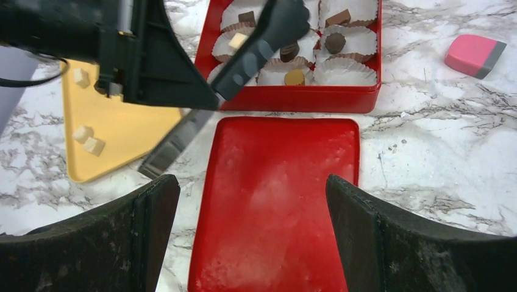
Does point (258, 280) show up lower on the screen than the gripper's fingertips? Yes.
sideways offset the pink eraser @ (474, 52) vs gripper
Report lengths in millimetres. 269 millimetres to the right.
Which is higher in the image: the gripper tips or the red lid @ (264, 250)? The gripper tips.
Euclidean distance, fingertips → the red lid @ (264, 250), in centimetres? 21 centimetres.
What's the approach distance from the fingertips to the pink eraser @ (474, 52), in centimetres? 21 centimetres.
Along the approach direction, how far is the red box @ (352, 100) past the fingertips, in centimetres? 17 centimetres.
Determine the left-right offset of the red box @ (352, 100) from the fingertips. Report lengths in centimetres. 12 centimetres to the right.
